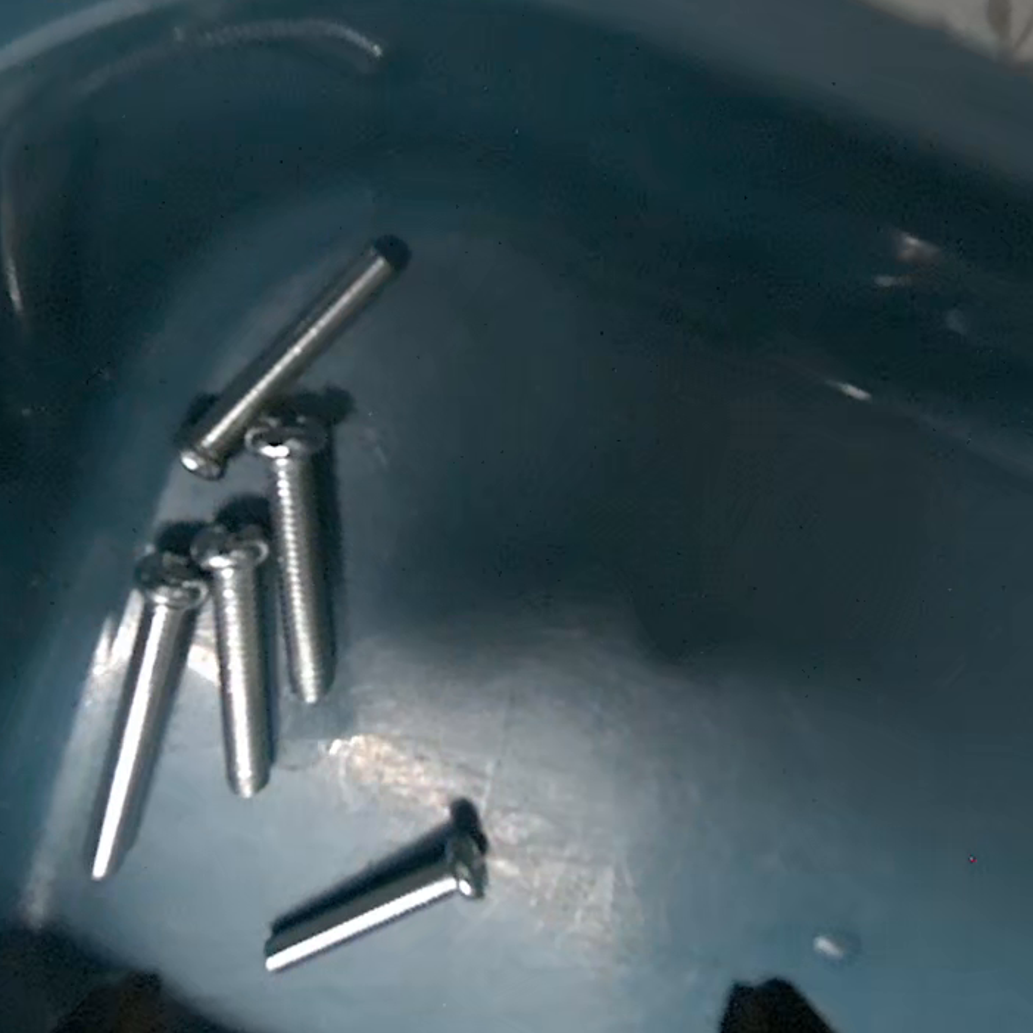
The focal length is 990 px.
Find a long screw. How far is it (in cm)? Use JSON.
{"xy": [283, 439], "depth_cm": 11.9}
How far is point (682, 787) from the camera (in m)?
0.130
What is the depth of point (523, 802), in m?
0.132
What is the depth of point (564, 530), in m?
0.123
